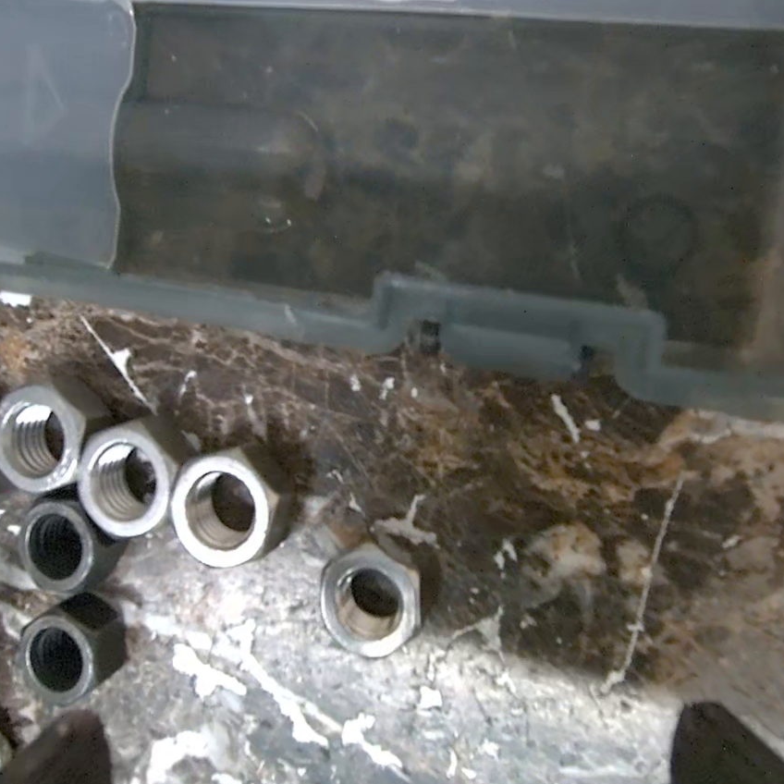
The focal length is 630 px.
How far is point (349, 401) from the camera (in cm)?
14.2
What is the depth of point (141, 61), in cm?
14.6
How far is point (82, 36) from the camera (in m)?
0.133
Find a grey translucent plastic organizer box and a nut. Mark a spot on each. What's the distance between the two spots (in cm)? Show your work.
Grey translucent plastic organizer box: pixel (564, 100), depth ≈ 12.8 cm
Nut: pixel (250, 493), depth ≈ 14.8 cm
Offset across the image ≈ 10.5 cm
Depth offset = 14.8 − 12.8 = 2.0 cm
Distance = √(offset across the image² + depth offset²) = √(10.5² + 2.0²) = 10.7 cm
